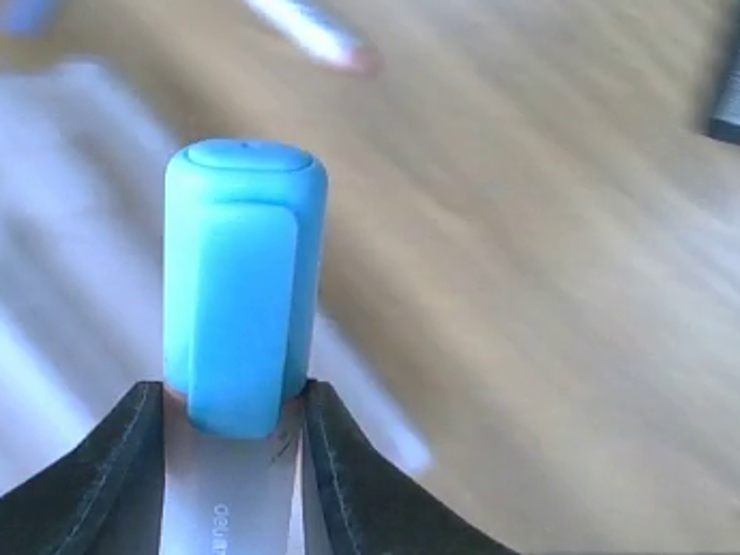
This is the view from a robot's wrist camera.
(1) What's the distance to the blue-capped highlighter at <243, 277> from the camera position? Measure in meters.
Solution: Depth: 0.121 m.
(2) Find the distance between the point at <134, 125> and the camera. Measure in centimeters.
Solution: Approximately 34.9 cm.
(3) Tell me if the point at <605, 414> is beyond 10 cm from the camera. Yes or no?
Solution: yes
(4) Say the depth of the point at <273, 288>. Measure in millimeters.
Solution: It's 122 mm away.
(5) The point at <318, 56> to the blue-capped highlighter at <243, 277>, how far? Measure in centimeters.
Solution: Around 22.2 cm, point to point.
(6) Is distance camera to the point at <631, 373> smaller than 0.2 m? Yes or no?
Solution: no
